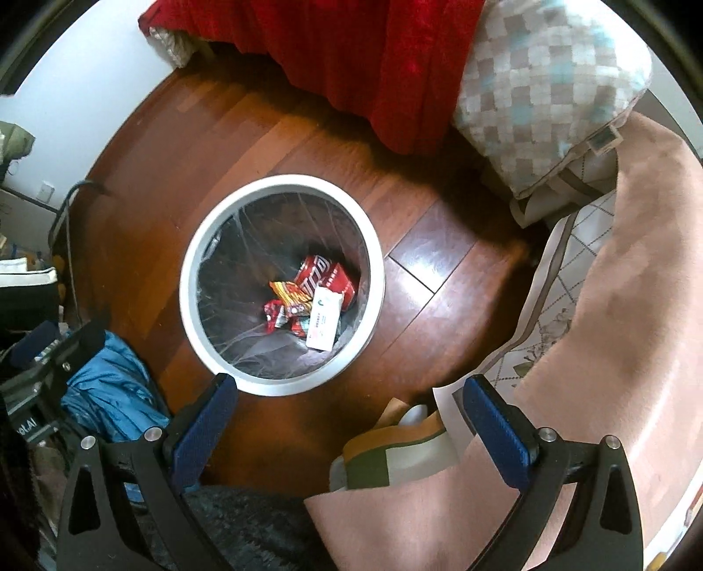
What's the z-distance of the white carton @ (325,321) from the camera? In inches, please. Approx. 17.0 inches.
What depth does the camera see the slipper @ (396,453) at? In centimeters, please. Approx. 25.9 centimeters.
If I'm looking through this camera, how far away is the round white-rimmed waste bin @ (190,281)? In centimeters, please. Approx. 29.5 centimeters.
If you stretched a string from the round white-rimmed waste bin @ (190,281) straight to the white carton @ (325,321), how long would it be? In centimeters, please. Approx. 21.9 centimeters.
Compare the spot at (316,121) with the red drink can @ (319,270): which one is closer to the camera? The red drink can @ (319,270).
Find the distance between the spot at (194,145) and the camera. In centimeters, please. Approx. 67.1 centimeters.
